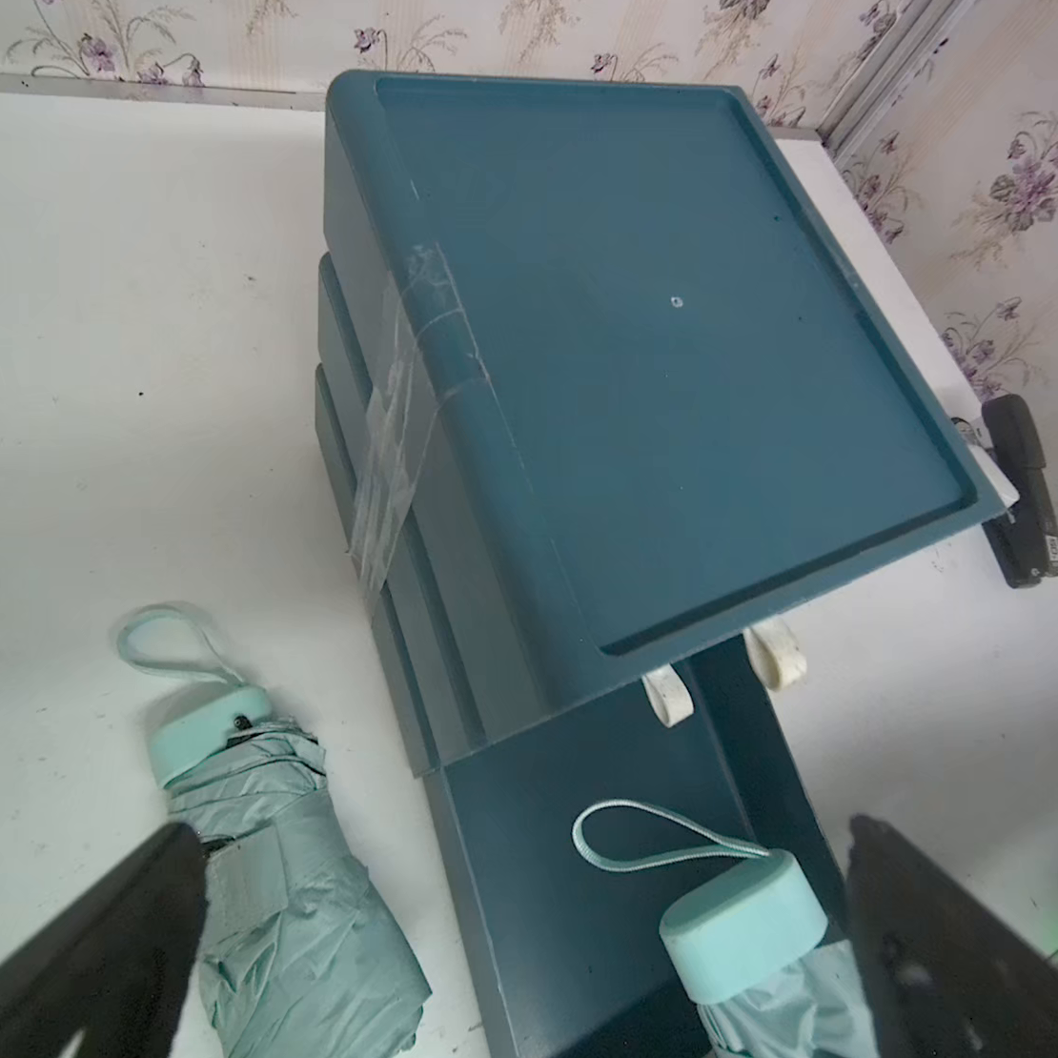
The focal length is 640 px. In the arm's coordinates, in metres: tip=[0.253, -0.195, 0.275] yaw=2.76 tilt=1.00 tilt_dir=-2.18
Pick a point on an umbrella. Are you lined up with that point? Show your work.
Umbrella: at (309, 969)
Where the gripper would land if it went straight down: (362, 860)
Error right in the image ≈ -0.018 m
Error up in the image ≈ -0.036 m
Image right, in the arm's axes = (cos(yaw), sin(yaw)) = (cos(2.76), sin(2.76)) = (-0.928, 0.372)
Image up, in the arm's axes = (-sin(yaw), cos(yaw)) = (-0.372, -0.928)
Move = error right × image right + error up × image up = -0.018 × (-0.928, 0.372) + (-0.036) × (-0.372, -0.928) = (0.030, 0.027) m
New position = tip + move = (0.253, -0.195) + (0.030, 0.027) = (0.283, -0.168) m
Length of the move = √(0.030² + 0.027²) = 0.040 m
Lined up (within 0.02 m)? 0.040 ≥ 0.02, so no
